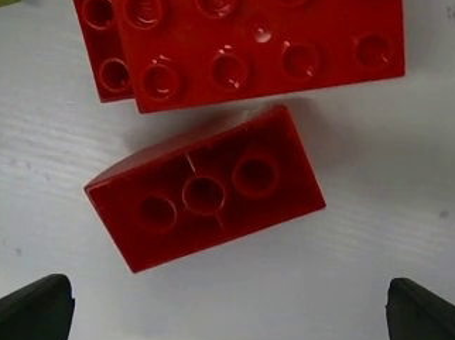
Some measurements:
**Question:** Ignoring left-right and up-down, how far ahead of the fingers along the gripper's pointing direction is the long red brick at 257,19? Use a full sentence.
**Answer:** In the gripper's forward direction, the gap from the tips to the long red brick at 257,19 measures 3.1 centimetres.

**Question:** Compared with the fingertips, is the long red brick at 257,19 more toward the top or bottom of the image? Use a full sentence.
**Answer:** The long red brick at 257,19 is closer to the top edge than the fingertips.

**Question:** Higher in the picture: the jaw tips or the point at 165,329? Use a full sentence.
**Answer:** In the picture, the jaw tips appear higher than the point at 165,329.

